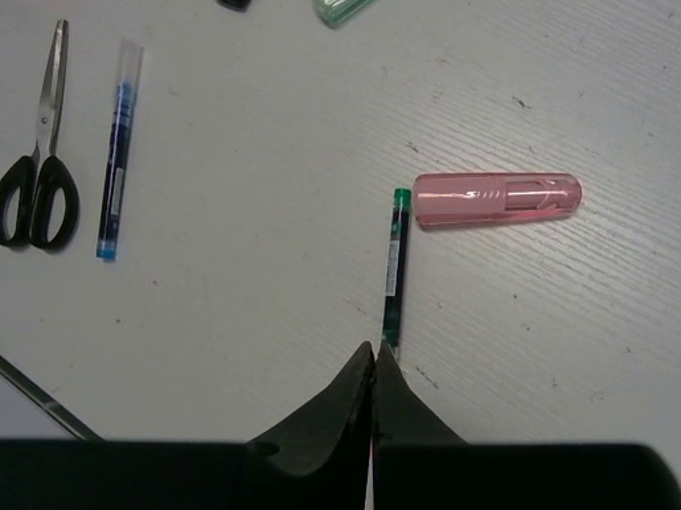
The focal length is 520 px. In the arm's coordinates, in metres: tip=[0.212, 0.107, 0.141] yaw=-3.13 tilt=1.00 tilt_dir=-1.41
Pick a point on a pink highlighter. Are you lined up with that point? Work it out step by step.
Pink highlighter: pixel (478, 197)
Going straight down, the gripper lands at: (442, 352)
Error right in the image ≈ 0.021 m
Error up in the image ≈ 0.079 m
Image right, in the arm's axes = (cos(yaw), sin(yaw)) = (cos(-3.13), sin(-3.13)) = (-1.000, -0.012)
Image up, in the arm's axes = (-sin(yaw), cos(yaw)) = (0.012, -1.000)
Move = error right × image right + error up × image up = 0.021 × (-1.000, -0.012) + 0.079 × (0.012, -1.000) = (-0.020, -0.079) m
Target = tip + move = (0.212, 0.107) + (-0.020, -0.079) = (0.192, 0.028) m
Distance to move = √((-0.020)² + (-0.079)²) = 0.081 m
Lined up (within 0.02 m)? 0.081 ≥ 0.02, so no
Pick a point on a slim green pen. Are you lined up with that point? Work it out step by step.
Slim green pen: pixel (392, 321)
Going straight down, the gripper lands at: (442, 352)
Error right in the image ≈ -0.026 m
Error up in the image ≈ 0.016 m
Image right, in the arm's axes = (cos(yaw), sin(yaw)) = (cos(-3.13), sin(-3.13)) = (-1.000, -0.012)
Image up, in the arm's axes = (-sin(yaw), cos(yaw)) = (0.012, -1.000)
Move = error right × image right + error up × image up = -0.026 × (-1.000, -0.012) + 0.016 × (0.012, -1.000) = (0.026, -0.016) m
Target = tip + move = (0.212, 0.107) + (0.026, -0.016) = (0.238, 0.091) m
Distance to move = √(0.026² + (-0.016)²) = 0.031 m
Lined up (within 0.02 m)? 0.031 ≥ 0.02, so no
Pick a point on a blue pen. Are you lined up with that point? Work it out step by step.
Blue pen: pixel (130, 50)
Going straight down, the gripper lands at: (442, 352)
Error right in the image ≈ -0.204 m
Error up in the image ≈ 0.194 m
Image right, in the arm's axes = (cos(yaw), sin(yaw)) = (cos(-3.13), sin(-3.13)) = (-1.000, -0.012)
Image up, in the arm's axes = (-sin(yaw), cos(yaw)) = (0.012, -1.000)
Move = error right × image right + error up × image up = -0.204 × (-1.000, -0.012) + 0.194 × (0.012, -1.000) = (0.206, -0.192) m
Target = tip + move = (0.212, 0.107) + (0.206, -0.192) = (0.418, -0.085) m
Distance to move = √(0.206² + (-0.192)²) = 0.282 m
Lined up (within 0.02 m)? 0.282 ≥ 0.02, so no
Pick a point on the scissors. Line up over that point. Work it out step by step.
Scissors: pixel (36, 184)
Going straight down, the gripper lands at: (442, 352)
Error right in the image ≈ -0.270 m
Error up in the image ≈ 0.108 m
Image right, in the arm's axes = (cos(yaw), sin(yaw)) = (cos(-3.13), sin(-3.13)) = (-1.000, -0.012)
Image up, in the arm's axes = (-sin(yaw), cos(yaw)) = (0.012, -1.000)
Move = error right × image right + error up × image up = -0.270 × (-1.000, -0.012) + 0.108 × (0.012, -1.000) = (0.271, -0.105) m
Target = tip + move = (0.212, 0.107) + (0.271, -0.105) = (0.483, 0.002) m
Distance to move = √(0.271² + (-0.105)²) = 0.291 m
Lined up already (within 0.02 m)? 0.291 ≥ 0.02, so no
